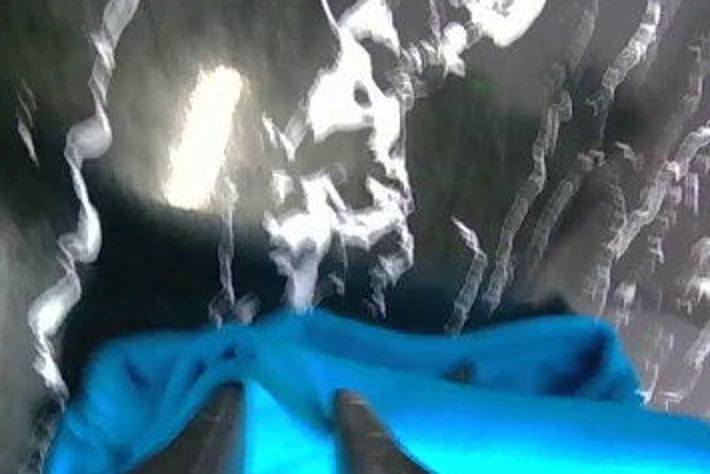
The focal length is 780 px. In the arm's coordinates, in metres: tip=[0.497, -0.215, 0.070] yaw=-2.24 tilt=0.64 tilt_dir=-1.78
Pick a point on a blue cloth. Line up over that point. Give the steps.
Blue cloth: at (547, 439)
Spot straight below the gripper: (171, 279)
Error right in the image ~ 0.110 m
Error up in the image ~ -0.080 m
Image right, in the arm's axes = (cos(yaw), sin(yaw)) = (cos(-2.24), sin(-2.24)) = (-0.620, -0.784)
Image up, in the arm's axes = (-sin(yaw), cos(yaw)) = (0.784, -0.620)
Move = error right * image right + error up * image up = 0.110 * (-0.620, -0.784) + (-0.080) * (0.784, -0.620) = (-0.131, -0.037) m
Target = tip + move = (0.497, -0.215) + (-0.131, -0.037) = (0.366, -0.252) m
Distance to move = sqrt((-0.131)**2 + (-0.037)**2) = 0.136 m
Already lined up (within 0.02 m)? 0.136 >= 0.02, so no
